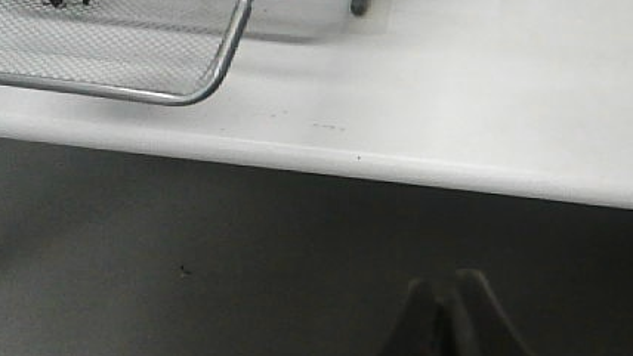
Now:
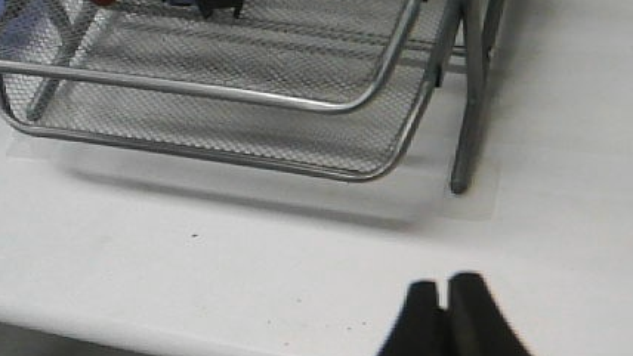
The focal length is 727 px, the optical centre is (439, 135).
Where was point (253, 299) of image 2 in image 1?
hidden
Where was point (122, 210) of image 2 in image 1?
[67, 40]
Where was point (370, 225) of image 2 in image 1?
[286, 42]
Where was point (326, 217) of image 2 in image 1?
[248, 38]
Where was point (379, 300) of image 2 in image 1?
[296, 95]
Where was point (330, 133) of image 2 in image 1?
out of view
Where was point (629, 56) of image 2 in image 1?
out of view
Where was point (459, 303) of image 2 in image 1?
on the gripper
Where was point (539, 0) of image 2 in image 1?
out of view
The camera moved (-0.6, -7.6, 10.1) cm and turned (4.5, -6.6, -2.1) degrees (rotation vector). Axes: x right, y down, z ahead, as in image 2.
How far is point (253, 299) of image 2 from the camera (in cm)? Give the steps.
Match in image 1: hidden, so can't triangulate
Estimated depth ≈ 38.8 cm
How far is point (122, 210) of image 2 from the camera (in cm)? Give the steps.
Match in image 1: (67, 40)
Lens distortion: small
With the camera's turn undone = (67, 40) rotated by (-4.5, 6.6, 2.1) degrees = (172, 90)
Parallax in y = 90 - 210 = -120 px
Pixels from centre = 90 - 135 = -45 px
Depth = (focal length · move down - pixels from centre · move ahead) / parallax = (727 · (-7.6) - (-45) · 10.1) / (-120) = (-5525.2 - (-454.5)) / (-120) = -5070.7 / (-120) = 42.3 cm
